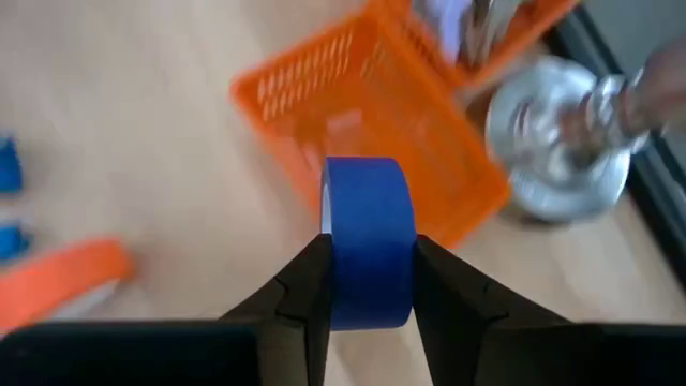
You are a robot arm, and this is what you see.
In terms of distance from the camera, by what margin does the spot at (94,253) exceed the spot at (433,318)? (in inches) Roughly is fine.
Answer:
By about 4 inches.
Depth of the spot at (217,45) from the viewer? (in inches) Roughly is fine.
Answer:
10 inches.
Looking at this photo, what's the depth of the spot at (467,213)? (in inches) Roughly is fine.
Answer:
It's 9 inches away.
